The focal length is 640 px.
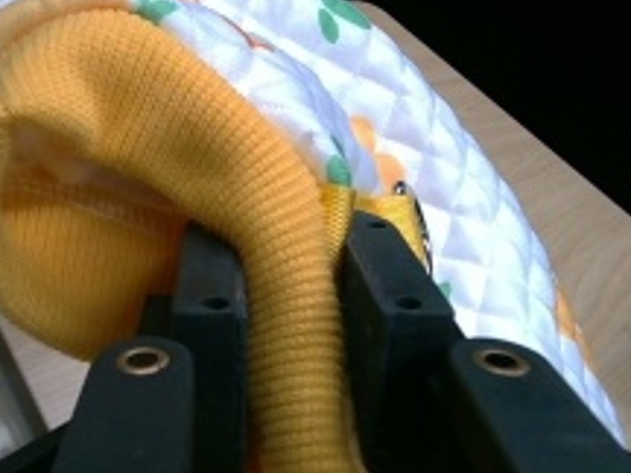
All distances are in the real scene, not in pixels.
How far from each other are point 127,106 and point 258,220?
0.90 inches

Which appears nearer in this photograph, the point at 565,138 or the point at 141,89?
the point at 141,89

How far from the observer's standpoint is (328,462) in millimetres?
79

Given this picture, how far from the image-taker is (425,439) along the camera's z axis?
0.258ft

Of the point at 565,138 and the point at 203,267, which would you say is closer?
the point at 203,267

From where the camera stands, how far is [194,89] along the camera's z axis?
80mm

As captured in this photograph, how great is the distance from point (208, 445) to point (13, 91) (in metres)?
0.050

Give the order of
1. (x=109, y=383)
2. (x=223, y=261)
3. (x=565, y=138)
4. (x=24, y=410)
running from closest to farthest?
(x=109, y=383) → (x=223, y=261) → (x=24, y=410) → (x=565, y=138)

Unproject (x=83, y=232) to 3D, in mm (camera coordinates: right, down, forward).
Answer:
(-35, -1, 91)

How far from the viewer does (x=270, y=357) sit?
0.082 metres

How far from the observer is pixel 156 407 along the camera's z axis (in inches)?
2.32

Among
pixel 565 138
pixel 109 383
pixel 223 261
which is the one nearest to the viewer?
pixel 109 383

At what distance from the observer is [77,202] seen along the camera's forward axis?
90 mm

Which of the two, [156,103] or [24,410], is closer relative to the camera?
[156,103]

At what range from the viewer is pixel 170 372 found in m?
0.064

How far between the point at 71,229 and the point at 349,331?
0.043 meters

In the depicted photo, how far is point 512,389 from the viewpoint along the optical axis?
0.218 feet

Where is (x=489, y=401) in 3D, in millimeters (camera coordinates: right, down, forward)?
(16, 16, 64)

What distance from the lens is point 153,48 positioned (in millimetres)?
79

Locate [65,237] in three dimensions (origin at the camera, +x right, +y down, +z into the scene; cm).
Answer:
(-3.7, 0.0, 9.1)

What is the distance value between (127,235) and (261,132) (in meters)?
0.028

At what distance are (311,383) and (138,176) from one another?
3.6cm

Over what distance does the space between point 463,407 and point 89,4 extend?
6.7 centimetres
